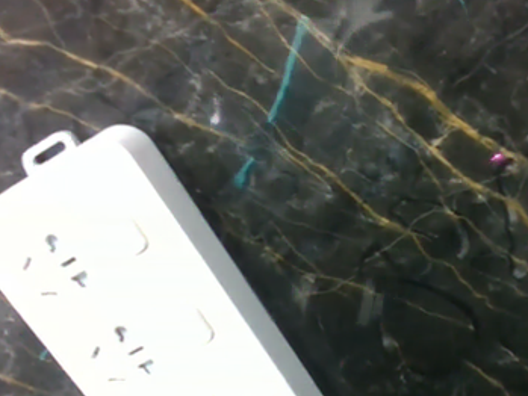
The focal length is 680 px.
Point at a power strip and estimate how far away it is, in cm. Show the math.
Location: (94, 245)
Endpoints: (65, 371), (232, 260)
Size in pixels = √((232 - 65)² + (371 - 260)²) = 201 px
True size ≈ 7.7 cm
Depth = focal length · true size / size in pixels = 680 · 7.7 / 201 = 26.0 cm
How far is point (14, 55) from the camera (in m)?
0.25
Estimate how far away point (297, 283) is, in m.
0.28
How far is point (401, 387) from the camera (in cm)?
28.9
